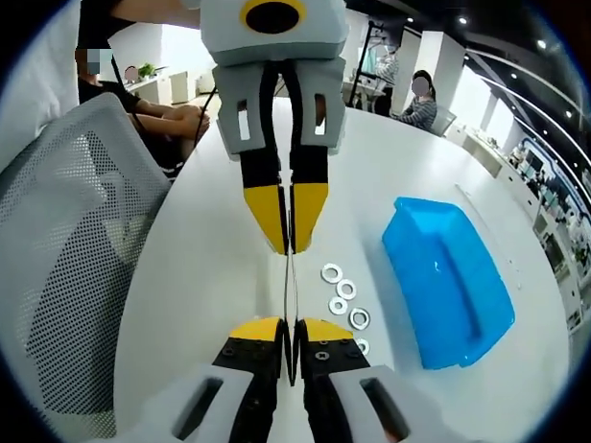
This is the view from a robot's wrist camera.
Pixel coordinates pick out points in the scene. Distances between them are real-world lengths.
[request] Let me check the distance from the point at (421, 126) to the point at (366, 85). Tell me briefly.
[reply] Roughly 27.2 inches.
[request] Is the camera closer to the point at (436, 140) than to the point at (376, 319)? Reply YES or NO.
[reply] NO.
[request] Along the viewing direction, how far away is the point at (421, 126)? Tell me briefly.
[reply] Its depth is about 61.9 inches.
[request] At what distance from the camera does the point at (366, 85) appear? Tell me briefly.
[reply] About 65.5 inches.
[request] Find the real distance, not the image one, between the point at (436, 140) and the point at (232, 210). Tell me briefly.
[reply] About 33.8 inches apart.
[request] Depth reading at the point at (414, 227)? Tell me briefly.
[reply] It's 6.1 inches away.
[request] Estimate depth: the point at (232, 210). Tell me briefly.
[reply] 8.3 inches.
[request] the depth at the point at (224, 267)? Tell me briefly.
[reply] Estimated at 6.4 inches.
